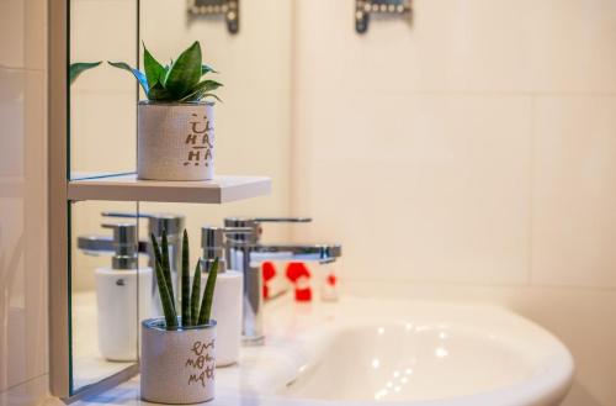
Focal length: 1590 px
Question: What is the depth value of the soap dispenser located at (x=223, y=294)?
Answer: 6.1 ft.

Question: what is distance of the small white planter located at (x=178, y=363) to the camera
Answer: 5.4 ft.

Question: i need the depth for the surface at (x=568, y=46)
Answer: 7.6 ft.

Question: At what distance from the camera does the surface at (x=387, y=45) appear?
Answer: 7.7 ft.

